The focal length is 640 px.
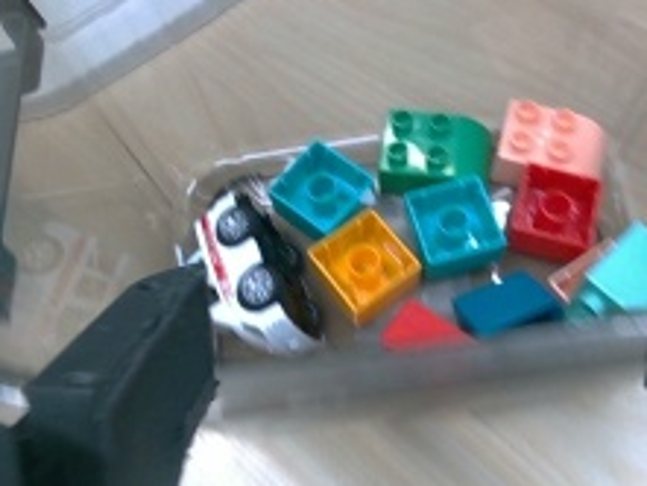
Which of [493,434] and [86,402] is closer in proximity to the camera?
[86,402]

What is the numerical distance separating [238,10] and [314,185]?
128 mm

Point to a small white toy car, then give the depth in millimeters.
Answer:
(247, 273), 226 millimeters

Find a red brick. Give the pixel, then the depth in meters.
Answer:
[554,212], 0.253 meters

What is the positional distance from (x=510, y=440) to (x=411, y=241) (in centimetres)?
8.9

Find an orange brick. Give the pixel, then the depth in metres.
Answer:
(364, 264), 0.255 metres

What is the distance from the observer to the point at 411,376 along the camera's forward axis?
0.399 feet

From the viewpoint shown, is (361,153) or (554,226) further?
(361,153)

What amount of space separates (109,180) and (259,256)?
0.076m

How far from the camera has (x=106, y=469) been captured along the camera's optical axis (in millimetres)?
69

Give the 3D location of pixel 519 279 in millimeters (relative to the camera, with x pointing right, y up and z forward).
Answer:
(74, -14, 232)

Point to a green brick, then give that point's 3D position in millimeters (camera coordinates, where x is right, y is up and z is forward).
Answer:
(431, 147), at (46, 40, 268)

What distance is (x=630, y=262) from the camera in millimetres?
223

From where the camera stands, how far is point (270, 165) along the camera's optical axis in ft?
0.979

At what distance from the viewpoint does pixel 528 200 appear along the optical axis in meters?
0.255

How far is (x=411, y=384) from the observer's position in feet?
0.399

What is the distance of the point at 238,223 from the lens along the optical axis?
236 mm

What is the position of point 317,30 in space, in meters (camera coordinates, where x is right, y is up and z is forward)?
(-0.002, 0.109, 0.331)

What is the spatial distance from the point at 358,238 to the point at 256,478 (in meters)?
0.100

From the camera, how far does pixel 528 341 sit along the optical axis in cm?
12.2

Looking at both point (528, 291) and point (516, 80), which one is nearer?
point (528, 291)
